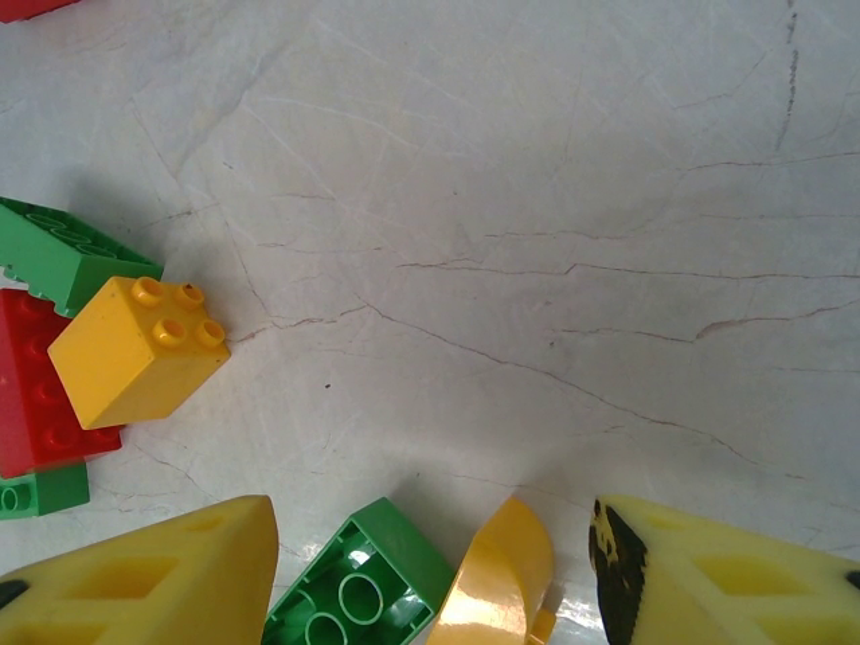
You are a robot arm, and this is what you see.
If your eyes travel up the frame, which of the small green lego located at (378, 583) or the green brick located at (51, 251) is the final one they meet? Answer in JSON. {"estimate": "the green brick"}
If you cut the picture in two and binned the half without the green brick located at (51, 251), which half, right or left, did you bin? Answer in JSON. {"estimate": "right"}
Poking the small green lego located at (378, 583) so it drifts away from the green brick located at (51, 251): right or left side, as the camera sees it? Answer in JSON. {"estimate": "left"}
With pixel rows counted downward from the top edge, which has the larger row number, the green brick located at (51, 251) or the small green lego located at (378, 583)? Answer in JSON. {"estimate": "the small green lego"}
